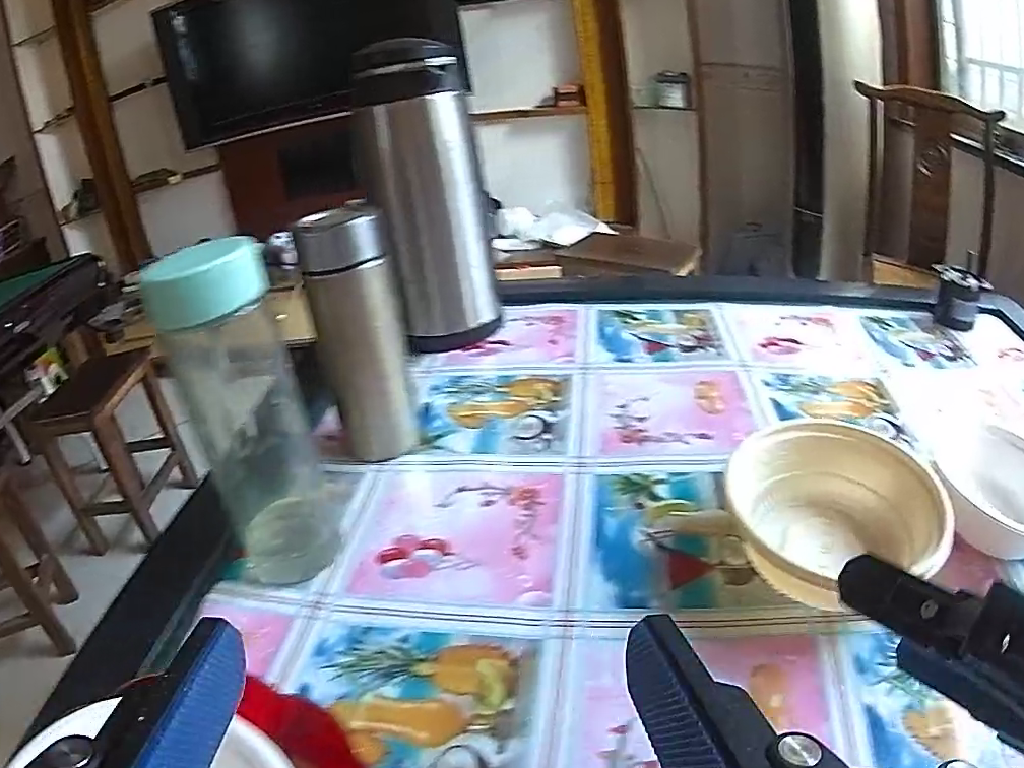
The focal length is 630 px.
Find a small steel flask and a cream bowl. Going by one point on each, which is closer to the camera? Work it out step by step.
Small steel flask: at (357, 339), depth ≈ 42.9 cm
Cream bowl: at (835, 507), depth ≈ 34.2 cm
Compare the depths: 34.2 < 42.9
Answer: cream bowl
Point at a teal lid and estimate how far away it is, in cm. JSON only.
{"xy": [207, 283], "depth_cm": 27.8}
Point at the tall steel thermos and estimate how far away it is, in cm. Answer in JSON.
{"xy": [423, 196], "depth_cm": 54.9}
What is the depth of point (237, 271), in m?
0.286
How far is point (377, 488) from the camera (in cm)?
45.4
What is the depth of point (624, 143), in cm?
204.4
